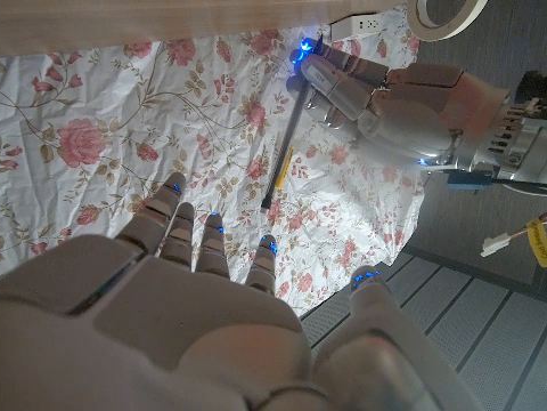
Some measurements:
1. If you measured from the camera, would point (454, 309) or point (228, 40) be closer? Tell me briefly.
Between point (454, 309) and point (228, 40), the one that comes first in depth is point (228, 40).
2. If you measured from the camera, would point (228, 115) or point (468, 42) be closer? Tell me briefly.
Between point (228, 115) and point (468, 42), the one that comes first in depth is point (228, 115).
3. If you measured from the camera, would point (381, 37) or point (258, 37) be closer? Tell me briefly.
Between point (381, 37) and point (258, 37), the one that comes first in depth is point (258, 37).
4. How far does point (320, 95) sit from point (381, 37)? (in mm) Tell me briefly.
Measured in 3D, the distance from point (381, 37) to point (320, 95) is 803 mm.
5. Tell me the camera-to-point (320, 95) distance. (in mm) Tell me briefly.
The estimated depth of point (320, 95) from the camera is 241 mm.
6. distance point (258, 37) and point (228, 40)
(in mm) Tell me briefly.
The Euclidean distance from point (258, 37) to point (228, 40) measures 85 mm.
